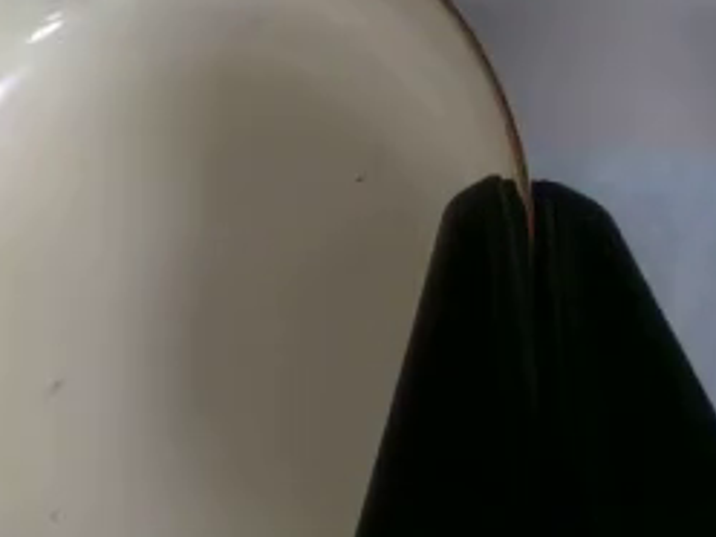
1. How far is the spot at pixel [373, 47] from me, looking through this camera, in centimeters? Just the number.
16.4
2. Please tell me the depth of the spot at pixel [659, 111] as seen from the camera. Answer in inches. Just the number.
23.0
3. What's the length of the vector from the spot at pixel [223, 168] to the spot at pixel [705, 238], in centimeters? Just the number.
55.8
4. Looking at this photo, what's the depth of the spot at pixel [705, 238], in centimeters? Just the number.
66.2
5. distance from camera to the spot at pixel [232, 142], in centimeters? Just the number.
17.8
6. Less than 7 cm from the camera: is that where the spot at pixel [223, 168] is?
No
